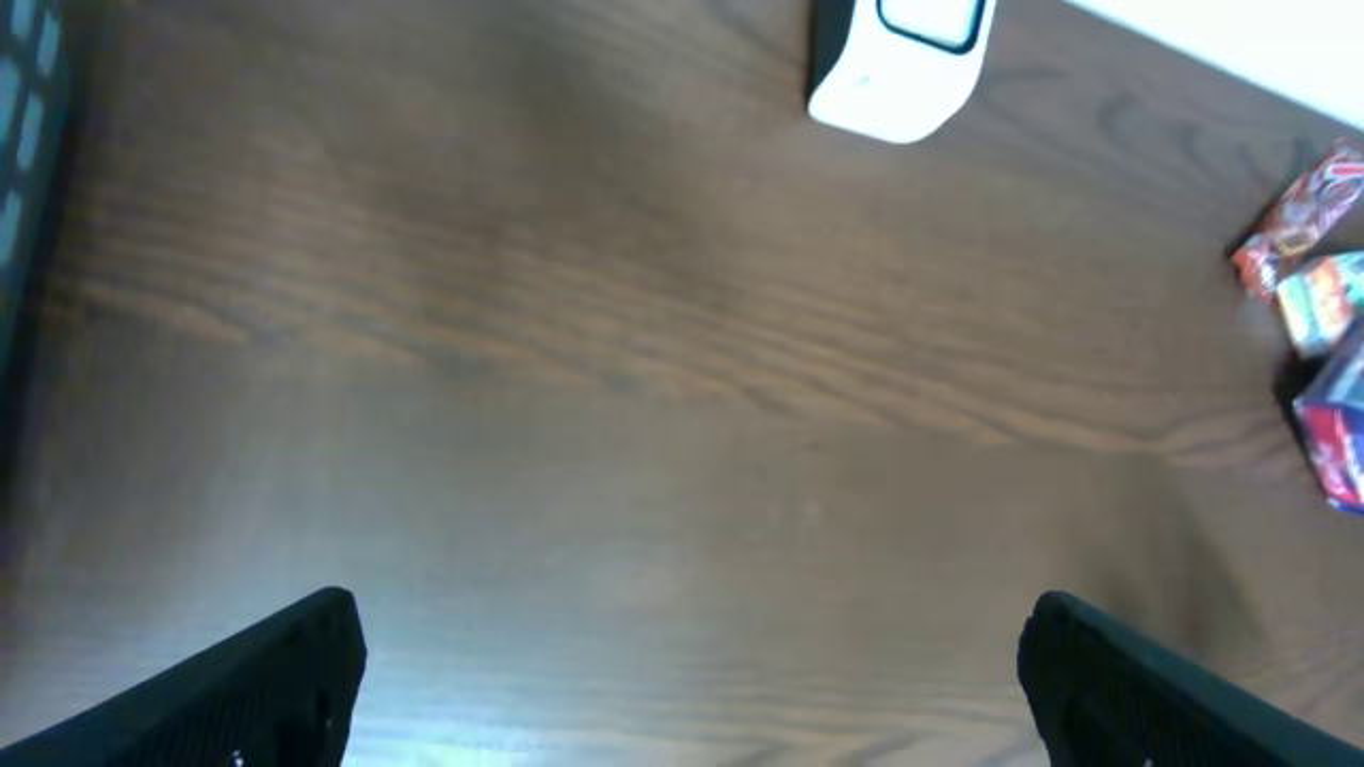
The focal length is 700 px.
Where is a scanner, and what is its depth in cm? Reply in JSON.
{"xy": [900, 52], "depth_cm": 38.0}
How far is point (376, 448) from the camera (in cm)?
31.8
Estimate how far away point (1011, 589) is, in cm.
44.2
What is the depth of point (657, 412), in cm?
36.9
